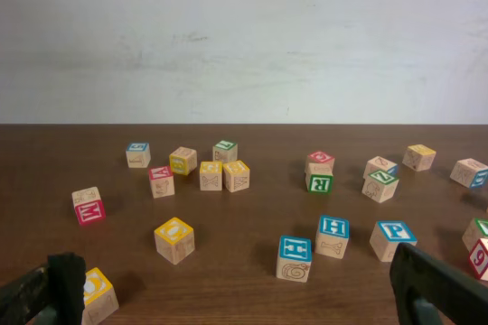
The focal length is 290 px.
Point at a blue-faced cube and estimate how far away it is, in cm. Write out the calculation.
Position in the image: (136, 149)
Edges: (126, 155), (150, 155)
Apparent size = 150 − 126 = 24 px
True size ≈ 3.7 cm
Depth = focal length × true size ÷ apparent size = 290 × 3.7 ÷ 24 = 44.7 cm
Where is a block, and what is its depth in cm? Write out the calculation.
Position in the image: (294, 257)
Edges: (291, 279), (297, 237)
Apparent size = √((297 − 291)² + (279 − 237)²) = 42 px
True size ≈ 4.1 cm
Depth = focal length × true size ÷ apparent size = 290 × 4.1 ÷ 42 = 28.3 cm
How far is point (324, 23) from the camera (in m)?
0.531
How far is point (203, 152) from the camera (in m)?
0.519
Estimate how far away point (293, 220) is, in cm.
36.5
